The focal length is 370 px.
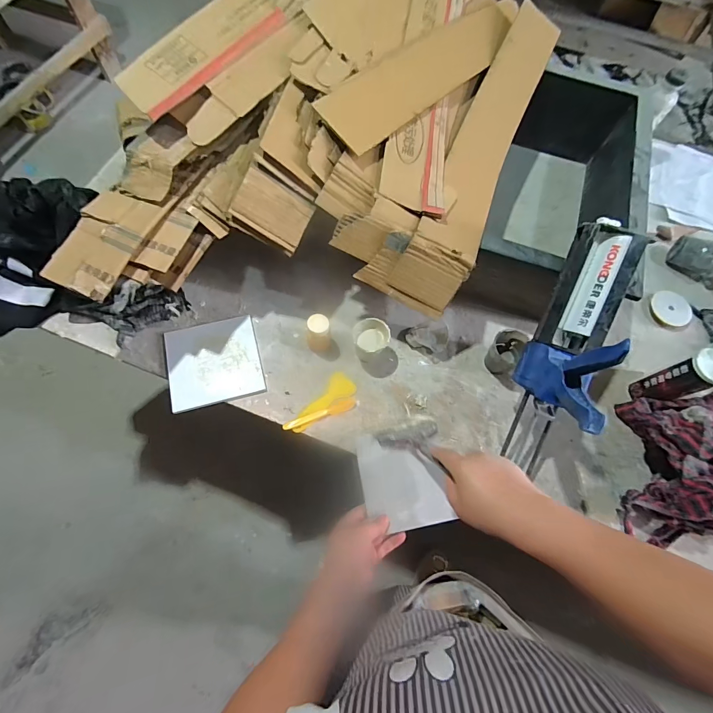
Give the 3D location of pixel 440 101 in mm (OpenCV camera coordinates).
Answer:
(145, -439, 634)

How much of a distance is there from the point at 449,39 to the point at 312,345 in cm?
60.7

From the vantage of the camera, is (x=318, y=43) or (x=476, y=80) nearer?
(x=318, y=43)

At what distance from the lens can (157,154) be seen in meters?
0.521

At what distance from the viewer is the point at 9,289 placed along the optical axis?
2.056 feet

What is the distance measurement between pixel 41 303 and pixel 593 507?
98.4cm

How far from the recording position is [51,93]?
5.678ft

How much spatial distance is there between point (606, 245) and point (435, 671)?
53.9 centimetres

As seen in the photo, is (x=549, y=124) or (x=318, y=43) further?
(x=549, y=124)

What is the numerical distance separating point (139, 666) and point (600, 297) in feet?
4.935

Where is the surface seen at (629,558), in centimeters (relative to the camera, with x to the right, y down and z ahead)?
(24.7, 18.3, 33.3)

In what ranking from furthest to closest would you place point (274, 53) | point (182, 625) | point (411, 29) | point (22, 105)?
point (22, 105) > point (182, 625) > point (411, 29) > point (274, 53)

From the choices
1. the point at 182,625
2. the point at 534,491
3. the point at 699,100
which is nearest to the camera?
the point at 534,491

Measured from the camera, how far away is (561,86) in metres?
0.757

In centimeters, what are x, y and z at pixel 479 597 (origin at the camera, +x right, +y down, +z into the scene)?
(16.9, 33.2, 50.6)

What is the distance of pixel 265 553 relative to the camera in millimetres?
1221

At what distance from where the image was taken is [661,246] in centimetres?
78.0

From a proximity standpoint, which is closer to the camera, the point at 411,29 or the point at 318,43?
the point at 318,43

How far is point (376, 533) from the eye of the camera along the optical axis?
0.520 m

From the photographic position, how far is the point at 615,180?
687mm

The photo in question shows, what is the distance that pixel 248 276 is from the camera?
0.711 m

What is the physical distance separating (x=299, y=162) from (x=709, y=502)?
2.385 ft

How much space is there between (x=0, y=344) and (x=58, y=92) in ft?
4.076
